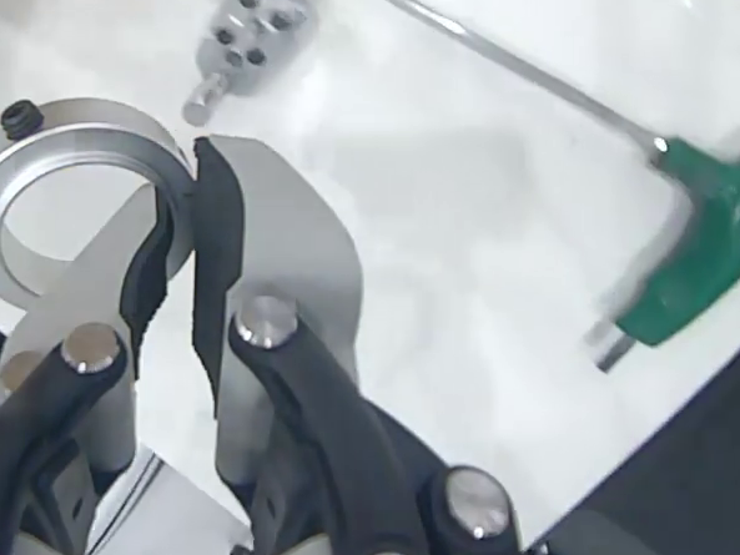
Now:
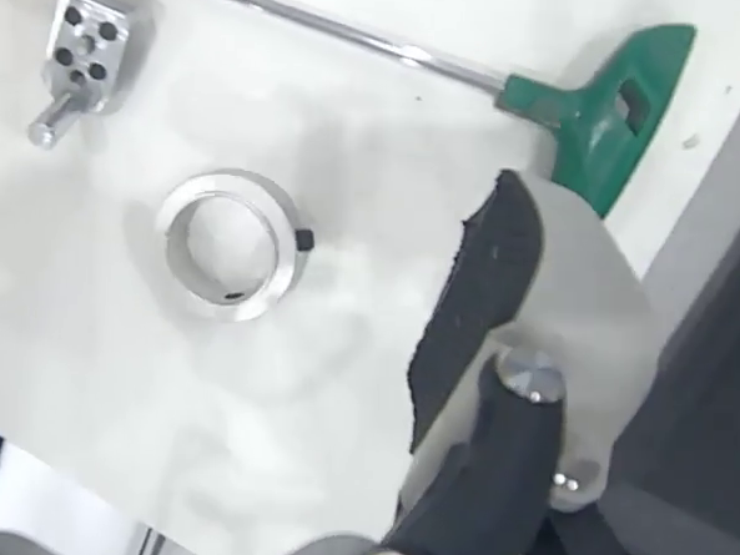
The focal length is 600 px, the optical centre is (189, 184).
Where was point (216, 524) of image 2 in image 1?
hidden
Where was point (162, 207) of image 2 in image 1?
hidden
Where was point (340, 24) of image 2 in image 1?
[510, 55]
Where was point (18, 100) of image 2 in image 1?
[155, 67]
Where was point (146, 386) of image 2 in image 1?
hidden
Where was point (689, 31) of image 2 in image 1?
out of view
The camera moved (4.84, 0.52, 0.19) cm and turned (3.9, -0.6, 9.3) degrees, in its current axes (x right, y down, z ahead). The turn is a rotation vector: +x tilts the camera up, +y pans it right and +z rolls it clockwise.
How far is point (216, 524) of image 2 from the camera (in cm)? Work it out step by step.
In image 1: hidden, so can't triangulate
Depth by eye ≈ 22.8 cm
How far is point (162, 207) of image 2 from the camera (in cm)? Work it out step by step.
In image 1: hidden, so can't triangulate
Depth by eye ≈ 20.9 cm
